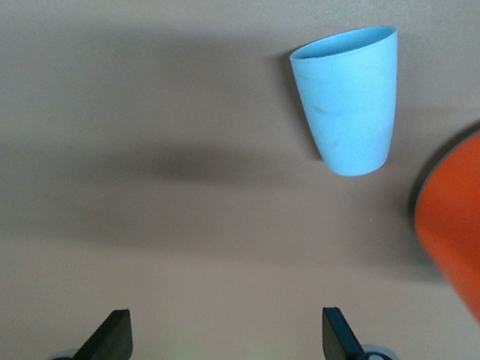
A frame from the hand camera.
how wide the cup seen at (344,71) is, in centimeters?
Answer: 6.8 cm
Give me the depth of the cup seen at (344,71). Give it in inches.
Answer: 8.7 in
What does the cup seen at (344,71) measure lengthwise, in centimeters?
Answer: 11.6 cm
